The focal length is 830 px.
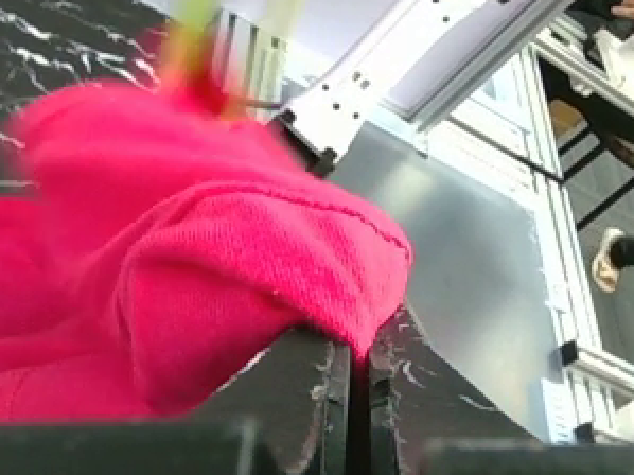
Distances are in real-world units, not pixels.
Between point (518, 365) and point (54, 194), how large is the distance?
83.7 centimetres

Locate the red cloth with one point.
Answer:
(121, 276)

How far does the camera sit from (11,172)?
0.698 m

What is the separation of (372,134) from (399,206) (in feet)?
0.354

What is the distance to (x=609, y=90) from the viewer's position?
5.006ft

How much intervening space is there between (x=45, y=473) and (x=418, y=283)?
2.937 ft

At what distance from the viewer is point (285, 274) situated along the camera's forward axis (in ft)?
0.372

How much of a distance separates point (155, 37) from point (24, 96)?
0.189 metres

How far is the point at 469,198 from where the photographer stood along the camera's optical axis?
3.524 ft

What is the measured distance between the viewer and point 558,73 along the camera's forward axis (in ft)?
5.138

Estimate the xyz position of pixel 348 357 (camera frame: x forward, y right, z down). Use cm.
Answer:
(10.3, 0.4, 1.5)

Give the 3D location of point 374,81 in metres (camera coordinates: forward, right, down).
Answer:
(0.685, 0.048, -0.131)

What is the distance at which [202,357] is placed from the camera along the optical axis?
0.385 ft

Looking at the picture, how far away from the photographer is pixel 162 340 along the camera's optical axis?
0.385 ft

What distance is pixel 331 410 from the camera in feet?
0.293

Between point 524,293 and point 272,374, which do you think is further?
point 524,293

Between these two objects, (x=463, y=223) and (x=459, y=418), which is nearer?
(x=459, y=418)
